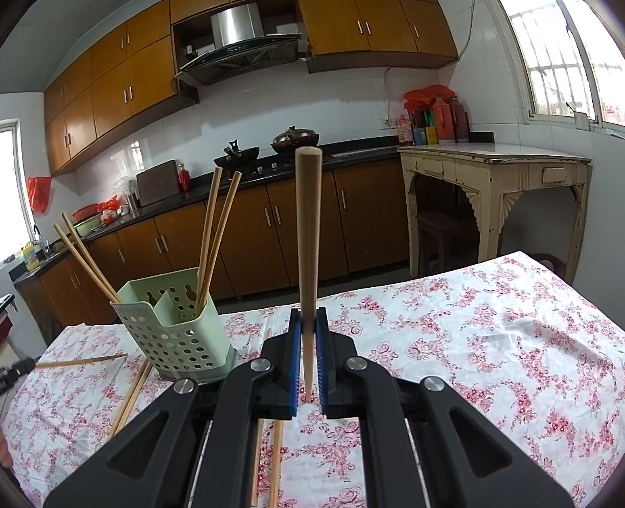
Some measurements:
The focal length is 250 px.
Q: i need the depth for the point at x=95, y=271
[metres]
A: ~0.22 metres
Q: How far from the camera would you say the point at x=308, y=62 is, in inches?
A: ~55 inches
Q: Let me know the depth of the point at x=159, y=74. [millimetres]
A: ~1107 millimetres
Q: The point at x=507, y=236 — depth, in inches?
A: ~52 inches
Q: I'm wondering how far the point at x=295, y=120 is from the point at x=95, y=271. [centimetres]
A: ~178 centimetres
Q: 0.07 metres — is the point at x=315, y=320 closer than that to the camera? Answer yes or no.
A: No
